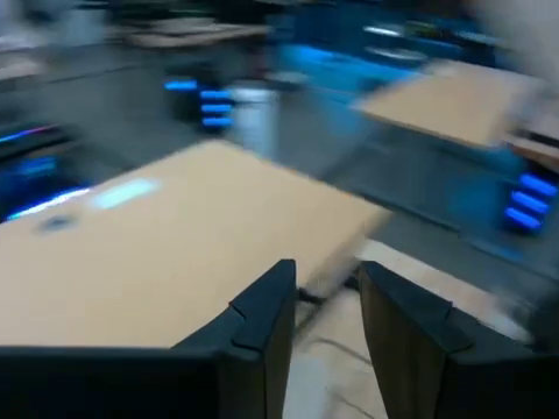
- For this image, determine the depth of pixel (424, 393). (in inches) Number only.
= 2.5
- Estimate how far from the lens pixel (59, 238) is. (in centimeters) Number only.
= 95.3
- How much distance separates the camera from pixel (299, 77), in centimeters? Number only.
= 444.2
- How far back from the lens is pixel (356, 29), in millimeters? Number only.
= 3973
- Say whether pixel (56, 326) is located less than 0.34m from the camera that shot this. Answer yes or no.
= no
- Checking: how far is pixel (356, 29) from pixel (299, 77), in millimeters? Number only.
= 827
